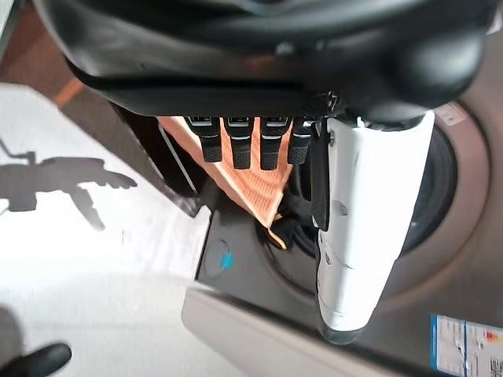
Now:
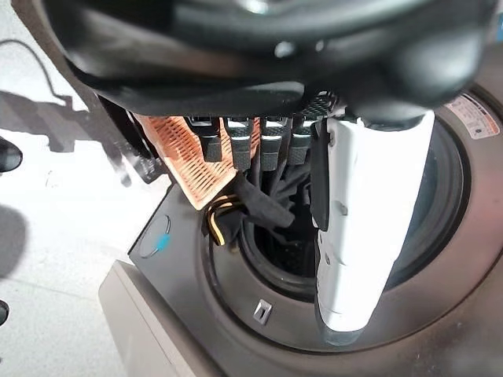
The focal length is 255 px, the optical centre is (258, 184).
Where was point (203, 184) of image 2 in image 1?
[262, 206]
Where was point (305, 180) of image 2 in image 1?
hidden
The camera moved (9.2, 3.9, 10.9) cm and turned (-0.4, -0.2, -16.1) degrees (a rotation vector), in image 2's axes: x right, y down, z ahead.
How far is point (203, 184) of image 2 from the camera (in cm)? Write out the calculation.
In image 1: (262, 206)
Lens distortion: small
With the camera's turn undone = (262, 206) rotated by (0.4, 0.2, 16.1) degrees = (257, 205)
Shift in x = 257 − 203 = 54 px
Pixels from centre = 257 − 258 = -1 px
Depth = (focal length × move right − pixels from centre × move ahead) / shift = (255 × 9.2 − (-1) × 10.9) / 54 = (2346 − (-10.9)) / 54 = 2356.9 / 54 = 43.6 cm
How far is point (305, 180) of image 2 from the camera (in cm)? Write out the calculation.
In image 1: hidden, so can't triangulate
Depth ≈ 47.6 cm
